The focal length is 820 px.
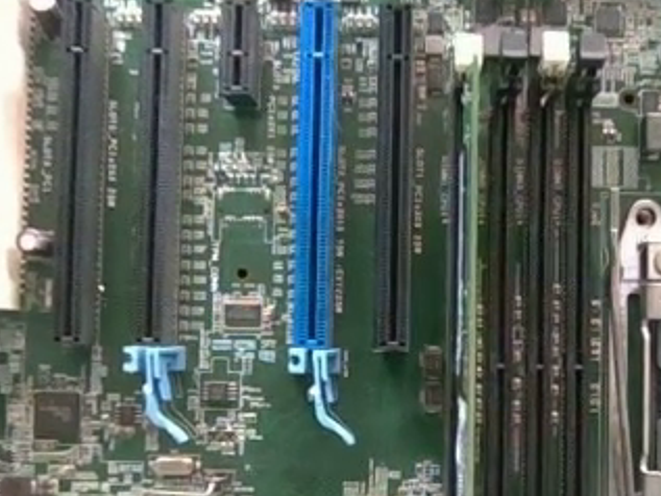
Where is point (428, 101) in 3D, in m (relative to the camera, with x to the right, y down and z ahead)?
(0.027, -0.039, 0.224)

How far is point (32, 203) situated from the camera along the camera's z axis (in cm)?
23.0

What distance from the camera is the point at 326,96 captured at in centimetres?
21.9

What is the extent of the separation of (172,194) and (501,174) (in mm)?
86

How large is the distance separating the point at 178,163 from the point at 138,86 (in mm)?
24

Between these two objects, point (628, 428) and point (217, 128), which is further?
point (217, 128)

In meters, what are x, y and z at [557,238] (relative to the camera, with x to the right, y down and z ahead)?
(0.060, -0.003, 0.213)

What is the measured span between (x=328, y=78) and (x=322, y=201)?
3.2 centimetres

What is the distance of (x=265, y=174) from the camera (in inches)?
8.90

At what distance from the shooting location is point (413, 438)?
0.699 feet

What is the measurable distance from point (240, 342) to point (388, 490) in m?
0.055

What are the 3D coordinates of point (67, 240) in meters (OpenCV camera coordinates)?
(-0.066, -0.001, 0.220)

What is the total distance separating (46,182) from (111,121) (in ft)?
0.077

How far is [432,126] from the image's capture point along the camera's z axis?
0.223 meters

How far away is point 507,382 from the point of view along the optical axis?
0.209 m

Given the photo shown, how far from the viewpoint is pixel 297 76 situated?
0.228 meters

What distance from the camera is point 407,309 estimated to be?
214 mm

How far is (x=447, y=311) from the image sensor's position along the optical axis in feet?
0.709

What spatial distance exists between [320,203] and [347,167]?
1.5 centimetres
